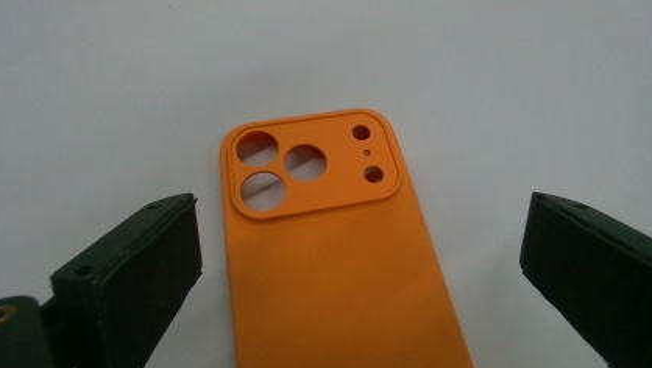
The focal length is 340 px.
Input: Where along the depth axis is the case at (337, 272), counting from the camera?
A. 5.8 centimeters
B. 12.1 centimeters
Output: B
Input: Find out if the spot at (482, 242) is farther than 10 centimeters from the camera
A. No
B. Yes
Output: B
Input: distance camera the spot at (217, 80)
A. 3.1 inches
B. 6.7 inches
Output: B
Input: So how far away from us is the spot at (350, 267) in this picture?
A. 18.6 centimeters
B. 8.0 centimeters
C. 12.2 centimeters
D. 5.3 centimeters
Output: C
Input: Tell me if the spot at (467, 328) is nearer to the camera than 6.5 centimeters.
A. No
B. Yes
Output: A
